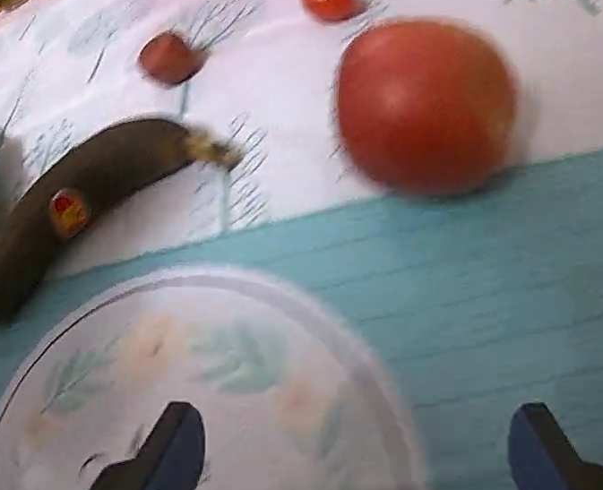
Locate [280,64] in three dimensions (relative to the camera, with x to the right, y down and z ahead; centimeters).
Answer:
(-1.2, -9.7, 28.4)

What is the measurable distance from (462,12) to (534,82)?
0.226ft

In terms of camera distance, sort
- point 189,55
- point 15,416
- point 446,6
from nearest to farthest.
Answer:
point 15,416
point 446,6
point 189,55

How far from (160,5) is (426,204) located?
28.9cm

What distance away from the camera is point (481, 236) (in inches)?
7.46

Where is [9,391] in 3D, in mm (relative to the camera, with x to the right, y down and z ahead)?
(-140, 67, 227)

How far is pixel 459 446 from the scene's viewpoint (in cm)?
15.3

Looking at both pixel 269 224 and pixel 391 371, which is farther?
pixel 269 224

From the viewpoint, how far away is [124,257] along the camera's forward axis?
0.24 metres

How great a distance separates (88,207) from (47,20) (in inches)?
13.00

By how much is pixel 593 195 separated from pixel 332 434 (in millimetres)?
127

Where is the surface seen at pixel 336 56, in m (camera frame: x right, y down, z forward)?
(0.017, -0.098, 0.272)

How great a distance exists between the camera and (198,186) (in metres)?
0.25

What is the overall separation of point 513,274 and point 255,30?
21.9 centimetres

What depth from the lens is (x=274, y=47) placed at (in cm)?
29.5

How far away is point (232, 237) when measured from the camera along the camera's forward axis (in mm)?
228

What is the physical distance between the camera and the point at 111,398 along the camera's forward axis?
20.6 cm

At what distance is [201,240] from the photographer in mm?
234

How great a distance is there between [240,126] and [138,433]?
15.1 cm

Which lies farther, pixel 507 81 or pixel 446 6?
pixel 446 6

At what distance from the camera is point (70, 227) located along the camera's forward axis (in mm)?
253

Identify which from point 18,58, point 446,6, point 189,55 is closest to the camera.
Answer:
point 446,6

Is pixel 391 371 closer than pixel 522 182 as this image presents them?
Yes
